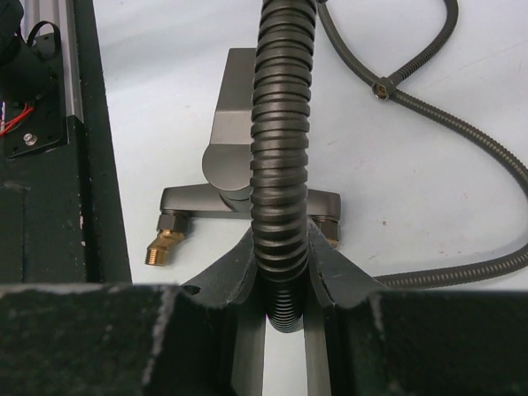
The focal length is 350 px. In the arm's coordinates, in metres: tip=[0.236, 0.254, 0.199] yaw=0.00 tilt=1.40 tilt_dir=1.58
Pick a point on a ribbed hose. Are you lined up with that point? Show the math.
Ribbed hose: pixel (284, 52)
Going straight down, the gripper lands at: (284, 224)
Gap right in the image ≈ 0.006 m
Gap up in the image ≈ 0.012 m
Image right, in the arm's axes = (cos(yaw), sin(yaw)) = (cos(0.00), sin(0.00)) = (1.000, 0.000)
Image up, in the arm's axes = (-sin(yaw), cos(yaw)) = (0.000, 1.000)
Move = gap right × image right + gap up × image up = 0.006 × (1.000, 0.000) + 0.012 × (0.000, 1.000) = (0.006, 0.012) m
Goal = tip + move = (0.236, 0.254) + (0.006, 0.012) = (0.242, 0.266) m
Length of the move = √(0.006² + 0.012²) = 0.013 m
Lined up (within 0.02 m)? 0.013 < 0.02, so yes
